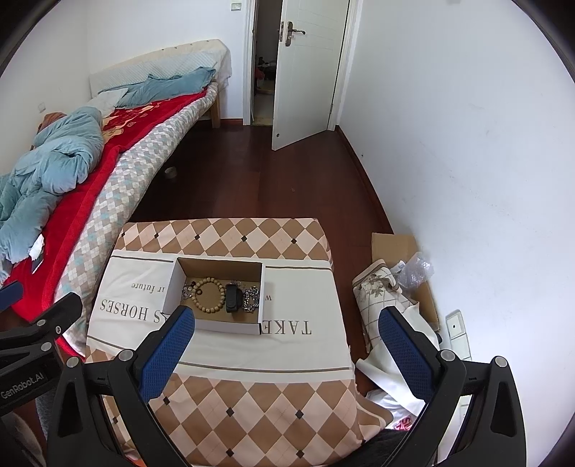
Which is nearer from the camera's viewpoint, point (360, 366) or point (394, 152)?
point (360, 366)

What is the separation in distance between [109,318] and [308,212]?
3.618 feet

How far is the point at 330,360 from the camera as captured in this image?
37.2 cm

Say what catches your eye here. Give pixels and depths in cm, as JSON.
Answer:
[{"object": "box", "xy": [230, 325], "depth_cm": 34.4}, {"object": "beads", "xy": [210, 296], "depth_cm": 43.0}]

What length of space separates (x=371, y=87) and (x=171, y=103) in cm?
137.9

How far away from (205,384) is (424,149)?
3.647 feet

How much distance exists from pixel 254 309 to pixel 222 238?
0.199m

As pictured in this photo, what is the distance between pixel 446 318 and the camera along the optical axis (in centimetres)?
64.2

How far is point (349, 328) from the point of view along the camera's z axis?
2.771 ft

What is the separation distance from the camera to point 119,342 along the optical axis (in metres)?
0.333

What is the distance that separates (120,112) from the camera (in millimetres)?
1175

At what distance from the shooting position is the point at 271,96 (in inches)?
110.58

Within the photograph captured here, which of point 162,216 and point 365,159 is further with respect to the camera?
point 365,159

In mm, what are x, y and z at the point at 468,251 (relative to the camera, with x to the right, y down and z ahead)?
(621, 25, 566)

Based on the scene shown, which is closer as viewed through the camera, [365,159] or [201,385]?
[201,385]

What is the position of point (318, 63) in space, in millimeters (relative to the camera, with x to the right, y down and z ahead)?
(257, -1437, 1308)

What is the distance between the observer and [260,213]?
4.026 feet

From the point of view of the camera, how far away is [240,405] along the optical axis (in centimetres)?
30.6
